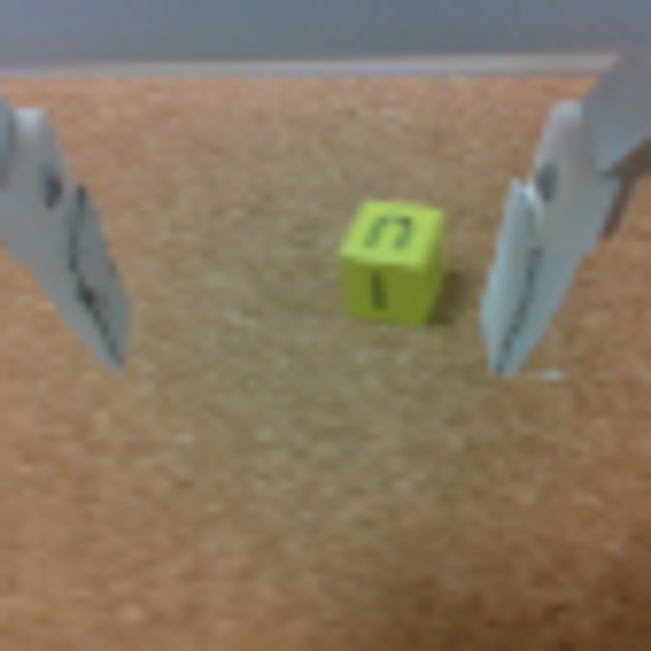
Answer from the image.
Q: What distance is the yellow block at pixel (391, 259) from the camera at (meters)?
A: 0.308
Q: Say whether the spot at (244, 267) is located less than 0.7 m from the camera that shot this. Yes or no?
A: Yes.
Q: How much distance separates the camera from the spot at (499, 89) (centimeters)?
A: 43.6
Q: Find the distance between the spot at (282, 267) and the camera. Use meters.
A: 0.367
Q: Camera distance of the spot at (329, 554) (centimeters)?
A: 27.1
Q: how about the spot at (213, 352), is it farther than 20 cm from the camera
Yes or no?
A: Yes.
